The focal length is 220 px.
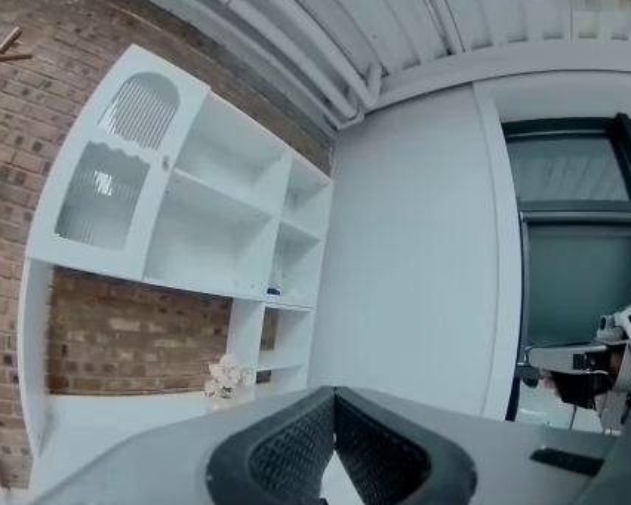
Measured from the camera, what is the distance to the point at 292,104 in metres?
1.412

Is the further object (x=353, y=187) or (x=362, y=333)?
(x=353, y=187)

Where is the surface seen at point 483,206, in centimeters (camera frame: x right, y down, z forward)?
(81.3, -24.5, 93.0)

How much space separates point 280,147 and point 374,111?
1.108 meters

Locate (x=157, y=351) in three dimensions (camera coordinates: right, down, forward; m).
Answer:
(-0.639, 0.379, 0.745)

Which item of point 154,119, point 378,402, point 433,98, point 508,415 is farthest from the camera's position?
point 433,98

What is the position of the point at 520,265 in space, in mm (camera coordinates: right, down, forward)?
(876, 34, 744)

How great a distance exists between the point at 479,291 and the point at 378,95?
1357 mm

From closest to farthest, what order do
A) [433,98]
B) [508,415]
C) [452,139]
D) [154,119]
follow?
[154,119]
[508,415]
[452,139]
[433,98]

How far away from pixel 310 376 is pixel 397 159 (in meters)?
1.493

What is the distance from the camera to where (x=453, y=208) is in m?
1.027

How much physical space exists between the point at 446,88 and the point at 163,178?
1744 mm

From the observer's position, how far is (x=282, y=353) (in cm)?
103.2

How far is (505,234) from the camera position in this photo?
0.818m

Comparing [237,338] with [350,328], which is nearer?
[237,338]

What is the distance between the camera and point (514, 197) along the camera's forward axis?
0.826m

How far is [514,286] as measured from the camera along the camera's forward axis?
73.9 centimetres

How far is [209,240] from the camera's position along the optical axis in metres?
0.887

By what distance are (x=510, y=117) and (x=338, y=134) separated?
1294mm

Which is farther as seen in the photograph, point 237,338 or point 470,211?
point 470,211

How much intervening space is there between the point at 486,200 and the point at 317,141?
118.6 centimetres

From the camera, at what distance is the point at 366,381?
105.0cm

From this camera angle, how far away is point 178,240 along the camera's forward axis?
792mm
